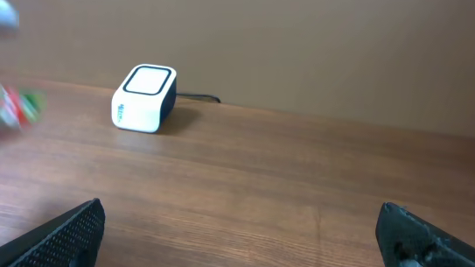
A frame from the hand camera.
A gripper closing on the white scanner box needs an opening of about 11 centimeters.
